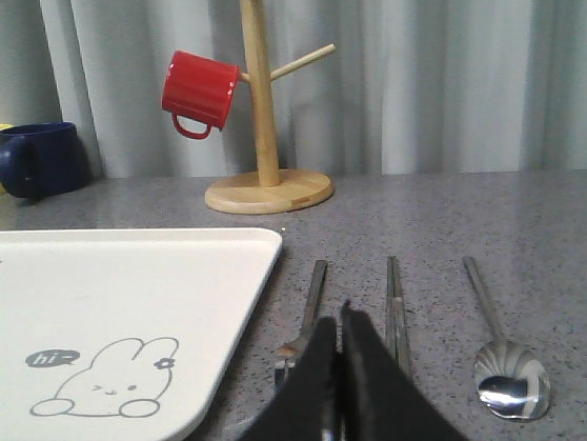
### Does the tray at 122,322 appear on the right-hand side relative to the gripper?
No.

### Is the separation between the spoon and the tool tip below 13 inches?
Yes.

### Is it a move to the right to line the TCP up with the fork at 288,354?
No.

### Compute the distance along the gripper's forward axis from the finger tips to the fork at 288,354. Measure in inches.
It's 5.7 inches.

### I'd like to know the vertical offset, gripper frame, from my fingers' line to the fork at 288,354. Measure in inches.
It's 4.1 inches down.

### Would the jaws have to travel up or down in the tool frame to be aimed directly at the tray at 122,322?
Move down.

